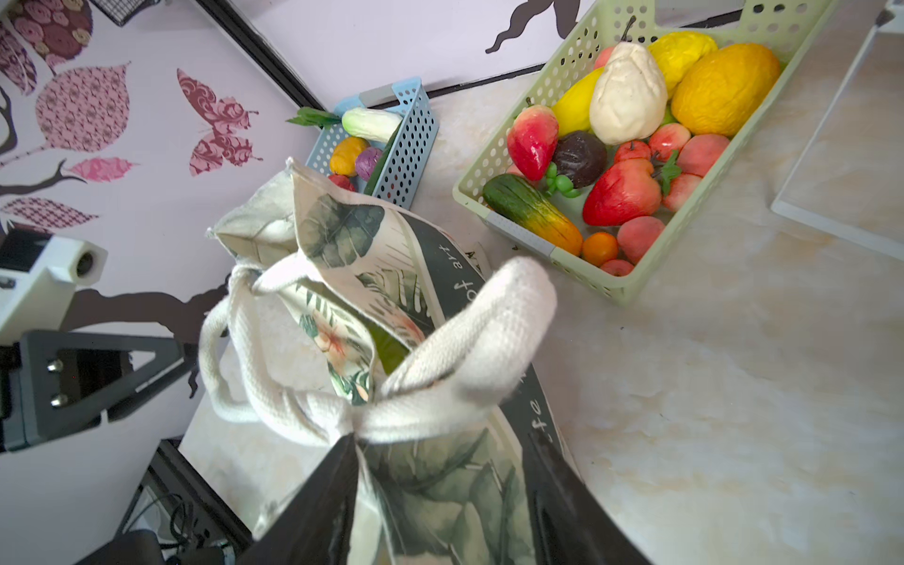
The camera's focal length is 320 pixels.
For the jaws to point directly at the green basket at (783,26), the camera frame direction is up.
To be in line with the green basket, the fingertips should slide 30.6 centimetres right.
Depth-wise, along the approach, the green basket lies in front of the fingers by 27.2 centimetres.
